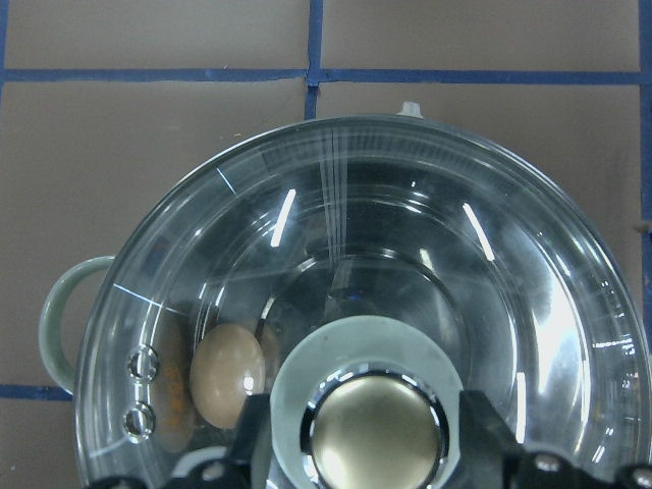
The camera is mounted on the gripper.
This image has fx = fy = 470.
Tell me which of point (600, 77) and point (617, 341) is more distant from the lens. point (600, 77)
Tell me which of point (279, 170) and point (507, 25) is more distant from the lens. point (507, 25)
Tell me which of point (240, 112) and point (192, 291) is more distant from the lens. point (240, 112)
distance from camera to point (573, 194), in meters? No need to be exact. 0.33 m
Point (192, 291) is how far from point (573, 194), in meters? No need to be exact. 0.27 m
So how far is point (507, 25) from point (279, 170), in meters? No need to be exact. 0.24 m
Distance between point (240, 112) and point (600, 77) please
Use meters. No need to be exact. 0.26 m
